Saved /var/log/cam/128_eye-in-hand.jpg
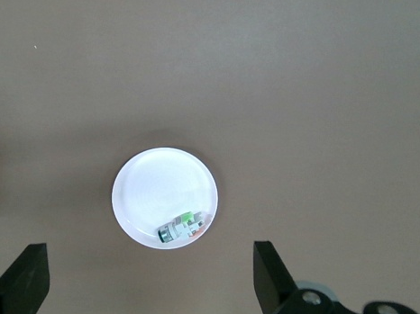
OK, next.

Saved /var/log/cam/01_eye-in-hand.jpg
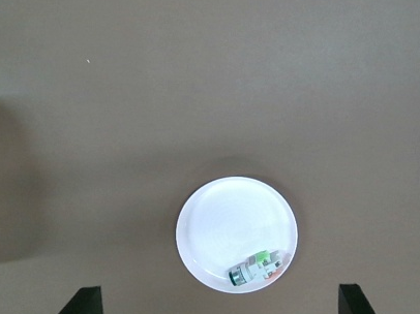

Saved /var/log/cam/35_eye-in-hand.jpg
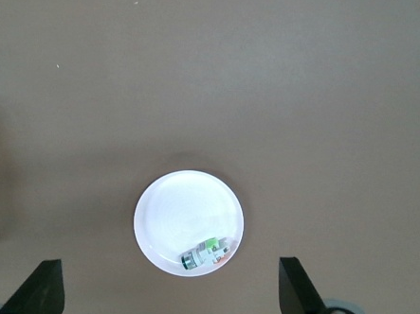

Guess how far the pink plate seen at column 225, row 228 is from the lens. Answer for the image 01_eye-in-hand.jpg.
617 mm
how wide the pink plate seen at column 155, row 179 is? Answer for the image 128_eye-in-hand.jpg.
184 mm
